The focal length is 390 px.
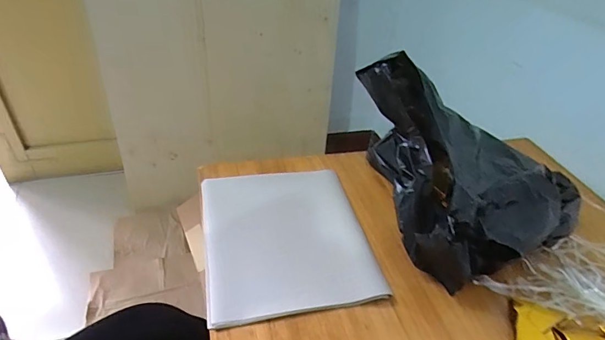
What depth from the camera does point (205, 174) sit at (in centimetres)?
63.9

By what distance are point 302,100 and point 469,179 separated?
25.87 inches

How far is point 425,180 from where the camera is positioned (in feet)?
1.70

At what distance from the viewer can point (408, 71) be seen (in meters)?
0.65

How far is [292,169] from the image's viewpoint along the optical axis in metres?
0.65

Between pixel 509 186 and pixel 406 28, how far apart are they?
0.89 metres

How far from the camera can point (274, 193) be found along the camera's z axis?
0.59m

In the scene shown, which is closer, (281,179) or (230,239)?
(230,239)

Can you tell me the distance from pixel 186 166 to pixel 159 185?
9.6cm

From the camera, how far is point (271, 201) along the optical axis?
1.898 ft

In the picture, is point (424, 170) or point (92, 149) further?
point (92, 149)

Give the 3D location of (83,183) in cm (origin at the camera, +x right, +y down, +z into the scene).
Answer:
(-66.9, 4.1, 118.2)

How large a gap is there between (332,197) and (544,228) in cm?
27.9

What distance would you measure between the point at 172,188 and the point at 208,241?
2.243 ft

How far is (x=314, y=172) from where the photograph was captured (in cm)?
63.2

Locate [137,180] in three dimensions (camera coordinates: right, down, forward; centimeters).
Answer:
(-46.9, 3.0, 109.9)

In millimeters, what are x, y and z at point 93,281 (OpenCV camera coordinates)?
(-522, 280, 969)

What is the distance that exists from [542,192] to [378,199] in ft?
0.75

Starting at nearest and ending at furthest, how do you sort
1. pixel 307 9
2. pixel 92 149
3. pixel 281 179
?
pixel 281 179 → pixel 307 9 → pixel 92 149

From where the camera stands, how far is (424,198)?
522mm

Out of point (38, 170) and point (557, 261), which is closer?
point (557, 261)

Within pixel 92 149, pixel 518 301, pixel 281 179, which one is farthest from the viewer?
pixel 92 149

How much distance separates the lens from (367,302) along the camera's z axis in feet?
1.52
